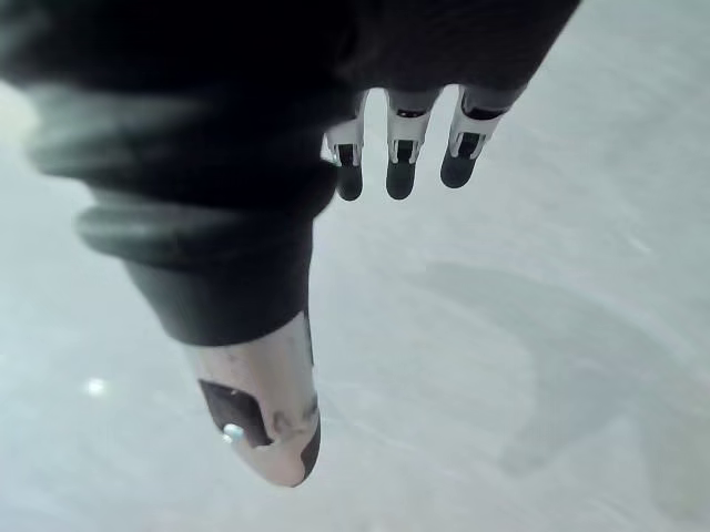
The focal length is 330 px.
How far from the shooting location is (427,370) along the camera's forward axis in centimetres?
21.9

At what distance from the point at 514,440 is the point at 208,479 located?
0.597ft

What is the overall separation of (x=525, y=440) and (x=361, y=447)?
0.107 metres

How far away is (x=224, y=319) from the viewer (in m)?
0.061

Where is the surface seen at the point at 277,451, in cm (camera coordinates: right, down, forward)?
(-1.8, 4.6, 8.8)

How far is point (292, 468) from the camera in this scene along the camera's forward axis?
0.094 metres

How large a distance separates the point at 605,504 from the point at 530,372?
0.087 meters

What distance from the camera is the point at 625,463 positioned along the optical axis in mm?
215

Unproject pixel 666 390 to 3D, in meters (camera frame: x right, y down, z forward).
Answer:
(0.241, 0.086, 0.245)

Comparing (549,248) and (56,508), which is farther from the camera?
(549,248)

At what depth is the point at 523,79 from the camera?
72mm

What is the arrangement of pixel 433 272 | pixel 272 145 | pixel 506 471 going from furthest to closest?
pixel 433 272, pixel 506 471, pixel 272 145

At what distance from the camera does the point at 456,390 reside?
0.712ft

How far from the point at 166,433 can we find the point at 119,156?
7.14 inches

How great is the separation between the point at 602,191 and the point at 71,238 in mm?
438

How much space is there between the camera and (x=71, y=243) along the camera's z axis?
207 millimetres

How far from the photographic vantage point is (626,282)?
281 mm

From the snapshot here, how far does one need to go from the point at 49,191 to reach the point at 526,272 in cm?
34.4

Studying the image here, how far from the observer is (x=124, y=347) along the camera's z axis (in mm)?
191

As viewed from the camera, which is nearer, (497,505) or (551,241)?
(497,505)

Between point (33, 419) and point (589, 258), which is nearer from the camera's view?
point (33, 419)

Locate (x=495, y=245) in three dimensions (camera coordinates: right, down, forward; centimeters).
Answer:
(12.2, -2.5, 27.0)

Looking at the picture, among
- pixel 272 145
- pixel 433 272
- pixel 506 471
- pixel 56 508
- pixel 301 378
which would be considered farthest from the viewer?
pixel 433 272
